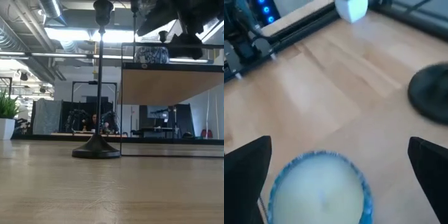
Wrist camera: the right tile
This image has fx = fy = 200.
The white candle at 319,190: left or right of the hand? left
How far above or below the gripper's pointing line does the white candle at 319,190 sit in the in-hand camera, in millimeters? down: 31 millimetres
